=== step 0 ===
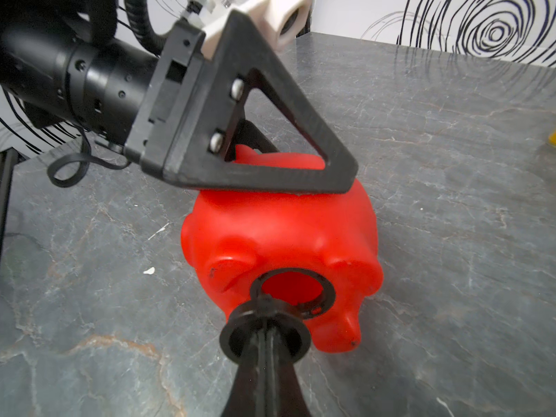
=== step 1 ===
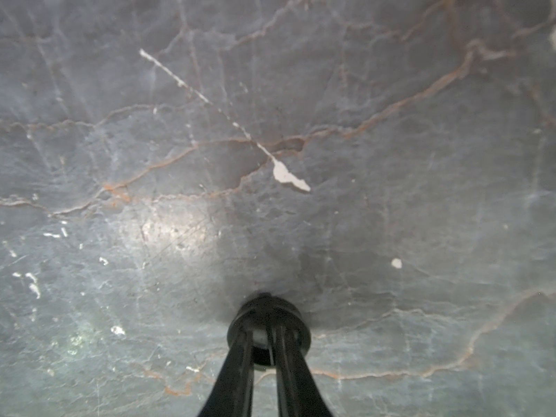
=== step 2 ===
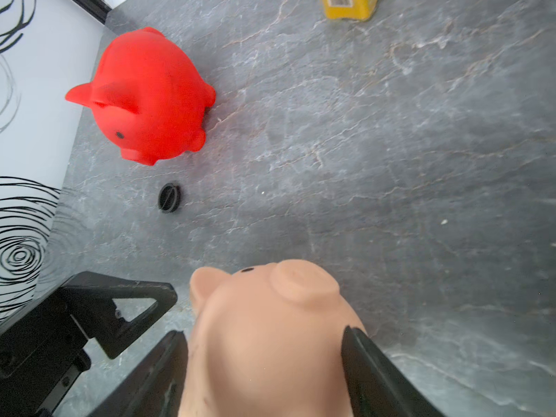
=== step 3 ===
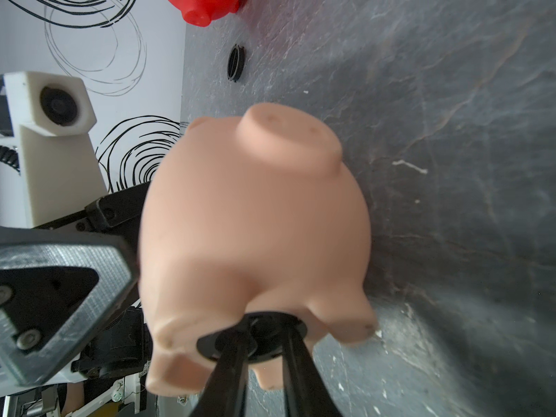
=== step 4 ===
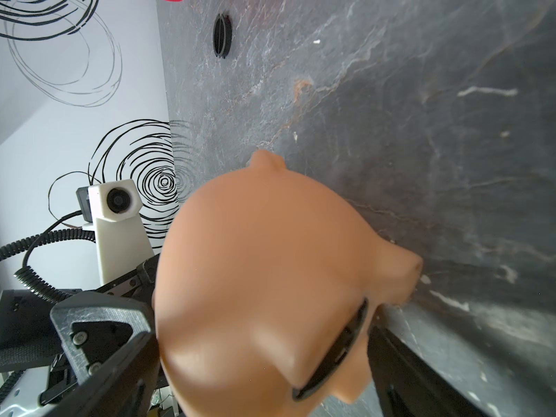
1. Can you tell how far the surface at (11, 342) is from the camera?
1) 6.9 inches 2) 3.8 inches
1
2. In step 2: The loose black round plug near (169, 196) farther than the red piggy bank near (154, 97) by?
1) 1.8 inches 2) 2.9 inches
2
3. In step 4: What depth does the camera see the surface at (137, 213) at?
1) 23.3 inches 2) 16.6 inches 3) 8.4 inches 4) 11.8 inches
3
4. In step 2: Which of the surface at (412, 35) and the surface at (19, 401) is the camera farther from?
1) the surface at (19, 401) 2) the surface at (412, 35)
2
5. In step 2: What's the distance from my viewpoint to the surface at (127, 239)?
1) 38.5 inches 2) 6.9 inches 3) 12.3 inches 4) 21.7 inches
3
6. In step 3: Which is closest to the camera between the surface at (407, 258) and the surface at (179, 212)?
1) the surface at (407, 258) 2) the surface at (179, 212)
2
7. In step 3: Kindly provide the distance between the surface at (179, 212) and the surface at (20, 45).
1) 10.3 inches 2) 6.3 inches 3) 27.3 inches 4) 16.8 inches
3
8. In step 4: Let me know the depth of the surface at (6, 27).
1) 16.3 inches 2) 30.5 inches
1
